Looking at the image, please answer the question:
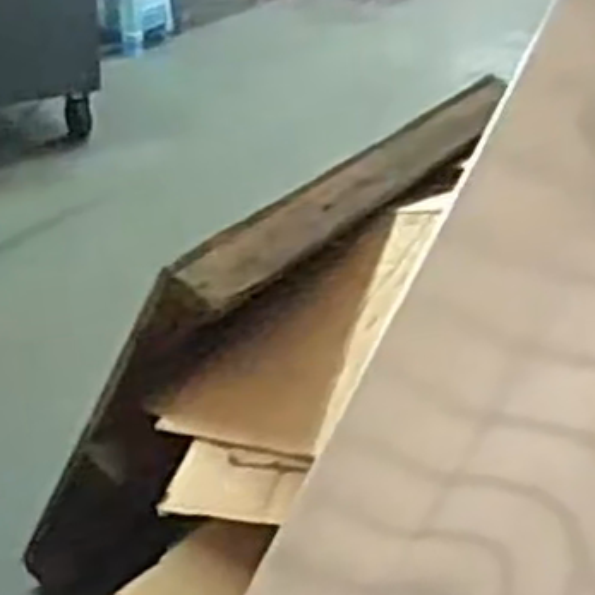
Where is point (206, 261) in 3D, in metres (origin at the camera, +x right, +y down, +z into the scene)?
(-0.132, -0.050, 1.671)

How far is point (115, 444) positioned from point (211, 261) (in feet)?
1.212

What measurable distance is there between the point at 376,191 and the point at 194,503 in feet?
2.009

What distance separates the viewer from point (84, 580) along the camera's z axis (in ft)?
6.262

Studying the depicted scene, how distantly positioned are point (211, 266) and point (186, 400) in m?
0.207

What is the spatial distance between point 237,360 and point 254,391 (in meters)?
0.104

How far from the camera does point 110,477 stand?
6.044ft

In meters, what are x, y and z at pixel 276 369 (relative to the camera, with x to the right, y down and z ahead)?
(-0.032, 0.107, 1.712)

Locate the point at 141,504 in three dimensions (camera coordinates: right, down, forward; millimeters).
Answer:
(-252, 335, 1837)

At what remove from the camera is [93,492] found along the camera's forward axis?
188.9 centimetres

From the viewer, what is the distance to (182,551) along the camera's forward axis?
67.28 inches

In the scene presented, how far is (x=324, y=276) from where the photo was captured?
1.831m

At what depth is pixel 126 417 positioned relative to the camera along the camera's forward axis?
5.993ft

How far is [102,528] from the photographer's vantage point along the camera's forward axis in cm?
188.5

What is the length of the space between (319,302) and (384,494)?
1.277ft

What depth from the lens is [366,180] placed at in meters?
1.946

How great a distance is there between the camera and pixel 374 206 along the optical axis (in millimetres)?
1850
